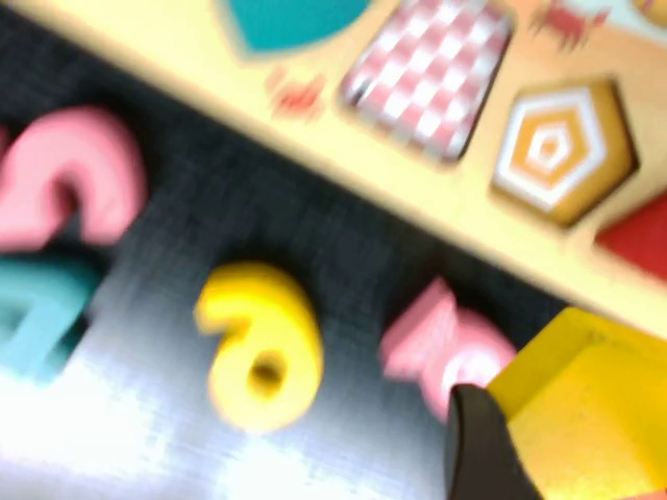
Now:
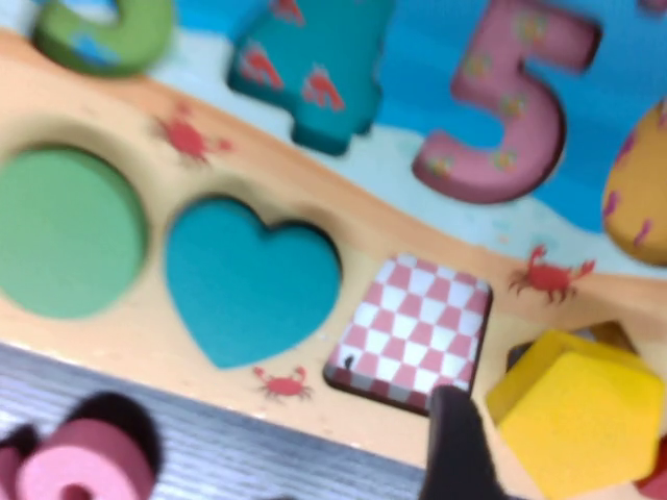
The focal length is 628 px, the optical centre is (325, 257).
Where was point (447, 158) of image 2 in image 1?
out of view
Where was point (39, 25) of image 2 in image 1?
out of view
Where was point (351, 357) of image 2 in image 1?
[365, 86]
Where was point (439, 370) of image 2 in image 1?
[444, 114]
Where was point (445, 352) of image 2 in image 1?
[454, 94]
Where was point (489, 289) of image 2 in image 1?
[510, 27]
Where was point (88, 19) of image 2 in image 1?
out of view
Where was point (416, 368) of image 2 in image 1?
[423, 109]
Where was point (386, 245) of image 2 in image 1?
out of view
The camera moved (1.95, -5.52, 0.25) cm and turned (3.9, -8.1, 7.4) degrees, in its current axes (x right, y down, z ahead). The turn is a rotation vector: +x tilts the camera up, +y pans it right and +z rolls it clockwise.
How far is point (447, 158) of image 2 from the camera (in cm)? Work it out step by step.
Match in image 1: out of view, so can't triangulate
Estimated depth ≈ 13.0 cm
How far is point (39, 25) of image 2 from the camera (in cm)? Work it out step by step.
Match in image 1: out of view, so can't triangulate
Estimated depth ≈ 12.3 cm
